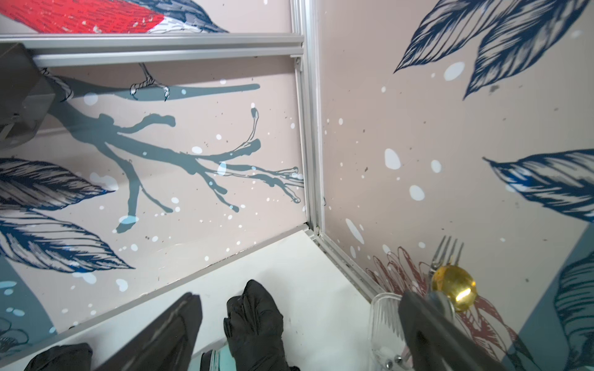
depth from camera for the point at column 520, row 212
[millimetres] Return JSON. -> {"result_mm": 218}
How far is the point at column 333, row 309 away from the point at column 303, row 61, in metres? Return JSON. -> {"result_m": 0.454}
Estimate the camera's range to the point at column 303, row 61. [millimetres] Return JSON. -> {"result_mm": 430}
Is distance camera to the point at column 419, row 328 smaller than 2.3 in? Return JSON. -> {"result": false}
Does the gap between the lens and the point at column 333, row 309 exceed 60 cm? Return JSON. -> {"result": false}
